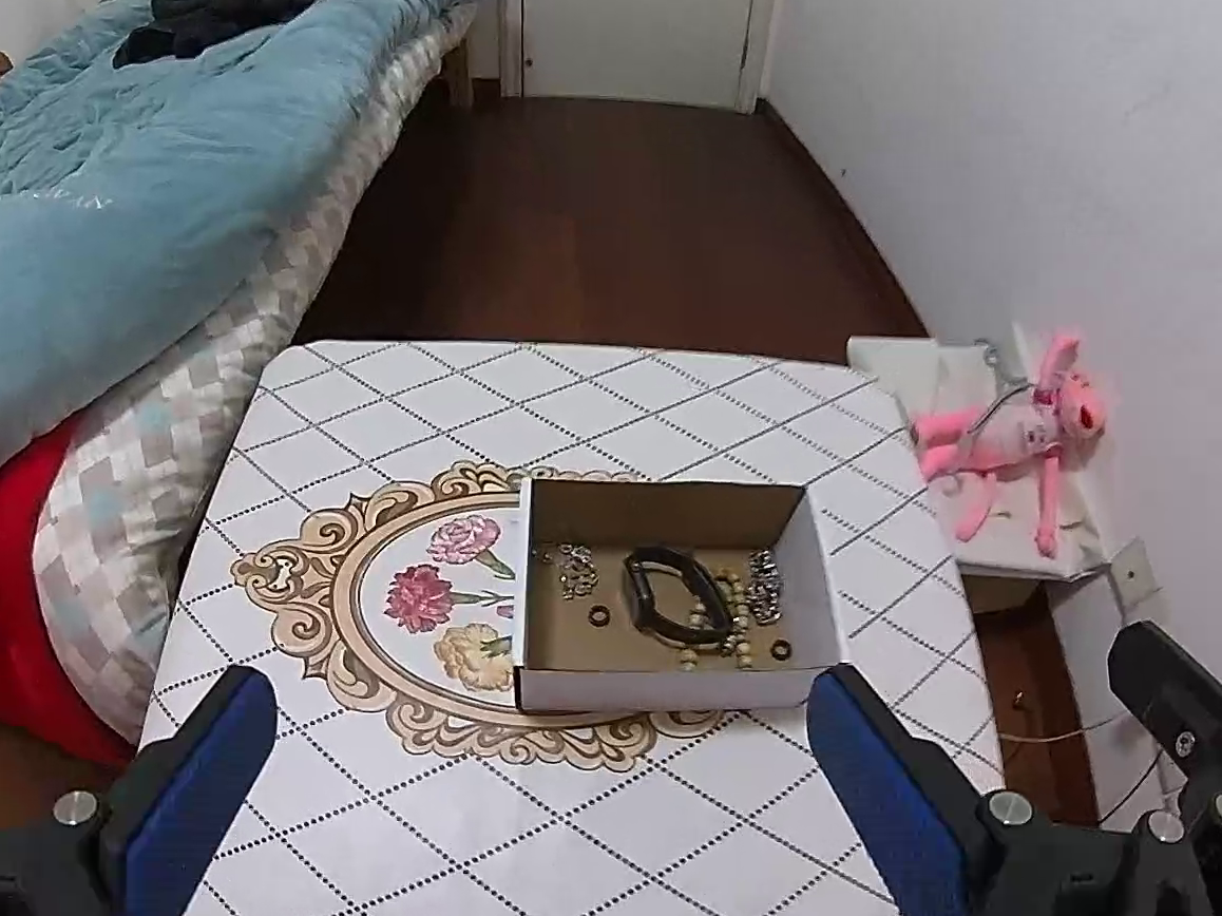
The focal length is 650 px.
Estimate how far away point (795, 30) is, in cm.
159.4
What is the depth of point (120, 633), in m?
0.39
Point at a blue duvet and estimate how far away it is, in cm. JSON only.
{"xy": [83, 213], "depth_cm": 41.5}
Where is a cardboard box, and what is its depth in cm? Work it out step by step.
Position in the image: (593, 518)
Edges: (679, 482), (679, 710)
Size in the image = 710 - 482 = 228 px
Actual size ≈ 13.5 cm
Depth = focal length * actual size / size in the image = 650 * 13.5 / 228 = 38.5 cm
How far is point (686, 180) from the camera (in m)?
1.67
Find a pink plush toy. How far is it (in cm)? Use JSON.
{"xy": [992, 437], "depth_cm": 76.7}
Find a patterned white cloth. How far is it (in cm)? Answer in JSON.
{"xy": [458, 909], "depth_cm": 29.2}
